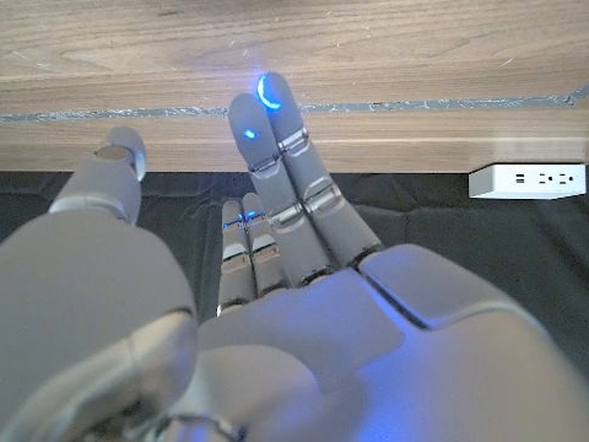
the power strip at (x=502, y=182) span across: 5.4 cm.
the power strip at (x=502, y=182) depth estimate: 45.5 cm.
